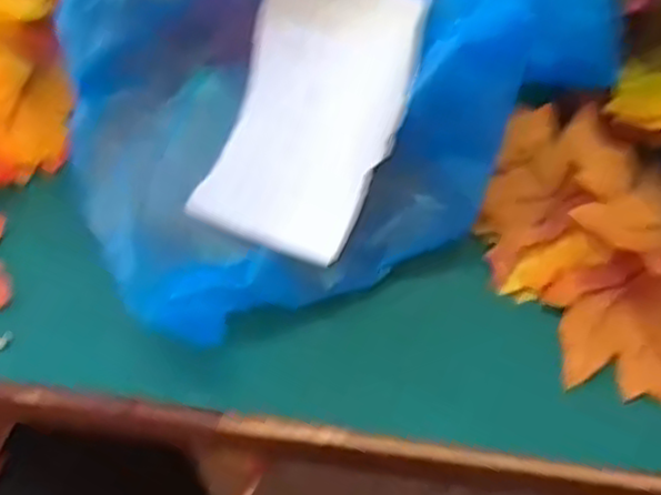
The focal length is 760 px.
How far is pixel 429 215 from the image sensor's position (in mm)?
400

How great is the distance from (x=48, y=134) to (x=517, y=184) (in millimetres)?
277

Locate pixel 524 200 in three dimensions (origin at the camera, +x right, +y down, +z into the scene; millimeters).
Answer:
(104, -26, 415)

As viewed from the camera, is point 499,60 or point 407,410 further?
point 407,410

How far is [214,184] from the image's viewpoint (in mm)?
397

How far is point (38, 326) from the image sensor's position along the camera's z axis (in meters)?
0.391

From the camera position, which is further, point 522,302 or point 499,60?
point 522,302

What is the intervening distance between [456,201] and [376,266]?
5.4 centimetres

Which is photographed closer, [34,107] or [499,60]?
[499,60]

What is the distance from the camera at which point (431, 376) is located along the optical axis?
0.415m

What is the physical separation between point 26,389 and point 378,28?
0.257 m

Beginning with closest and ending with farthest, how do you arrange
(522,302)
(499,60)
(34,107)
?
(499,60), (522,302), (34,107)

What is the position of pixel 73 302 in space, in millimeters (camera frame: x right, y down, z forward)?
(-136, 29, 393)

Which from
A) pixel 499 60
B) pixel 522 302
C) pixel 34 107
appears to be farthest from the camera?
pixel 34 107

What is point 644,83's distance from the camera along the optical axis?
429 millimetres

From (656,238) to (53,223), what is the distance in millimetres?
311

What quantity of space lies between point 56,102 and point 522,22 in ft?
0.916

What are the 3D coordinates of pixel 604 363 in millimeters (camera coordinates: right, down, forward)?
(134, 57, 384)

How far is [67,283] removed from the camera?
398mm

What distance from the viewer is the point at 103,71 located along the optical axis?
41.6 cm

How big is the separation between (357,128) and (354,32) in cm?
4.9

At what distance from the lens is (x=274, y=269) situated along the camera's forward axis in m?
0.377

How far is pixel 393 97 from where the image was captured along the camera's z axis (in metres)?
0.380
